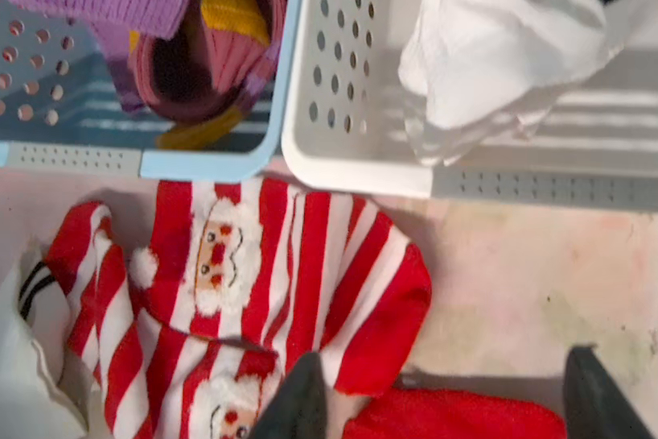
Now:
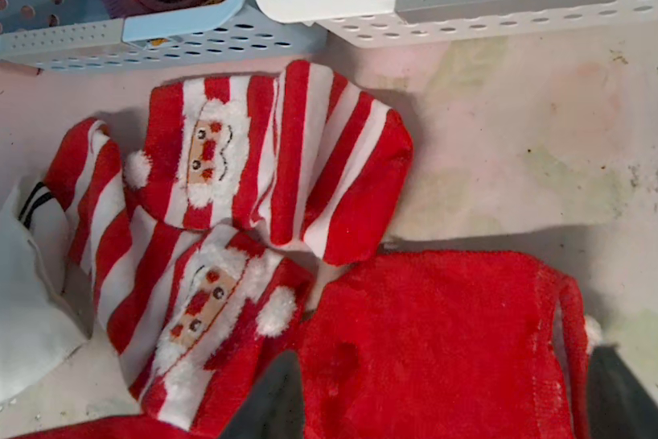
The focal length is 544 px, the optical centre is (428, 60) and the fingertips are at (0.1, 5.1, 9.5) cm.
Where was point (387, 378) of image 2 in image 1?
out of view
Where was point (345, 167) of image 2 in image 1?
[360, 294]
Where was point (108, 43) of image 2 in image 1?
[123, 174]
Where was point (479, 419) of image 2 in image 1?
out of view
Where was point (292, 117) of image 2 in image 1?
[310, 243]
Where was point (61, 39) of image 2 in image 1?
[73, 160]
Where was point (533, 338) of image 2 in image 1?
out of view
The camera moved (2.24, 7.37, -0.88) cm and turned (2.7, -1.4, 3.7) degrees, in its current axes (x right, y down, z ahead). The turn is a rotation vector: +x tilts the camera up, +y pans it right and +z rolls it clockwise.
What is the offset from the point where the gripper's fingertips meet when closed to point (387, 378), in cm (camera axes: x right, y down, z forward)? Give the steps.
Match in image 1: out of view, so can't triangulate
Depth by eye ≈ 23.9 cm
Right of the camera ≈ -1.8 cm
Down from the camera ≈ 13.0 cm
From the fingertips = (right, down, depth) - fingertips = (-1.8, 13.0, 23.9) - (0.1, 5.1, 9.5) = (-1.9, 7.9, 14.4) cm
Would closing now pinch that exact spot? no
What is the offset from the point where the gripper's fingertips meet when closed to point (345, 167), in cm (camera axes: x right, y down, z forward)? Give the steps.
Match in image 1: (360, 294)
Lens distortion: small
Corrected for the turn = (360, 294) rotated by (-2.7, 1.4, -3.7) degrees = (388, 328)
Parallax in y = 328 - 167 = 161 px
Pixels from centre = 328 - 60 = 268 px
Depth = (focal length * move down - pixels from centre * move ahead) / parallax = (544 * 7.37 - 268 * (-0.88)) / 161 = (4009.28 - (-235.84)) / 161 = 4245.12 / 161 = 26.4 cm
Right of the camera ≈ -4.0 cm
Down from the camera ≈ 4.8 cm
From the fingertips = (right, down, depth) - fingertips = (-4.0, 4.8, 26.4) - (0.1, 5.1, 9.5) = (-4.1, -0.3, 16.9) cm
Would closing now pinch that exact spot? no
